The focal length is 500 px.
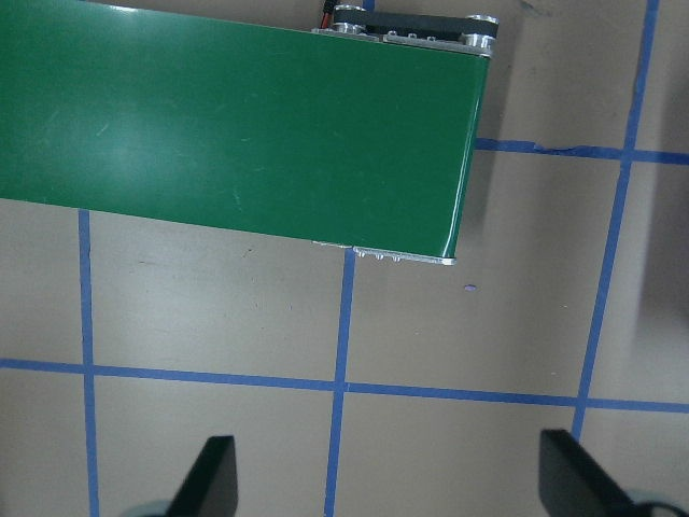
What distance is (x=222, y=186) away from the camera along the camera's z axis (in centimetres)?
37.6

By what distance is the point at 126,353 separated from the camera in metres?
0.481

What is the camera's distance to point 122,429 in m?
0.498

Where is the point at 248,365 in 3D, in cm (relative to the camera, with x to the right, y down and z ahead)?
(-10.0, 10.7, 48.3)

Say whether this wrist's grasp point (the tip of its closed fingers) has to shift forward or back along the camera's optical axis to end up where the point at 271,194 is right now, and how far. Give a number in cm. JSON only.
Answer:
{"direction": "forward", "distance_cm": 21.7}

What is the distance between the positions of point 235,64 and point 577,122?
0.292 meters

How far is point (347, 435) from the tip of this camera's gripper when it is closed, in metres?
0.361

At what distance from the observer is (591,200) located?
448mm

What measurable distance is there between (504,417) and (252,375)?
0.253 m

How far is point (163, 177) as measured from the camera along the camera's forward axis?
37.6 centimetres

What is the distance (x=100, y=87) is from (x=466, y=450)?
46.1 centimetres

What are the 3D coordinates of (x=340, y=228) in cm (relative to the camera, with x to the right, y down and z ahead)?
(-0.8, -2.0, 38.0)

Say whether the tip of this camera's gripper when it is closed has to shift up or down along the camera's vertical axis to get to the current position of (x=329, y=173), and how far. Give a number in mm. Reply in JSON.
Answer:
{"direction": "up", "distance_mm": 121}

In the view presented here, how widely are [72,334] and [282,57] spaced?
331 millimetres

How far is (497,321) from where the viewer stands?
1.553 feet

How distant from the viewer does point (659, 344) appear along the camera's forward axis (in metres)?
0.478

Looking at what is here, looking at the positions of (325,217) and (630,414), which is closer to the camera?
(325,217)

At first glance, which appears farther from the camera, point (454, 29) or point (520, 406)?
point (520, 406)

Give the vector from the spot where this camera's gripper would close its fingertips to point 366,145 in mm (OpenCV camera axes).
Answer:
(1, -141, 211)

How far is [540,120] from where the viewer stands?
43.4cm

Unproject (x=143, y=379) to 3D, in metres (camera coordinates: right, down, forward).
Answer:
(-0.203, 0.122, 0.487)

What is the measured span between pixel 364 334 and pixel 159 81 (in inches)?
10.94

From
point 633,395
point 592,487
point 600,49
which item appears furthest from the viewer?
point 633,395

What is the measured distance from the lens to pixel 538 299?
46.9cm

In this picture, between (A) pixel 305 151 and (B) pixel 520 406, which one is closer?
(A) pixel 305 151

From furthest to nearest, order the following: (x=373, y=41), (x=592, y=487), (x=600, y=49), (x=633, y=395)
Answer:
(x=633, y=395)
(x=600, y=49)
(x=373, y=41)
(x=592, y=487)

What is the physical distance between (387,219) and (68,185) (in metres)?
0.244
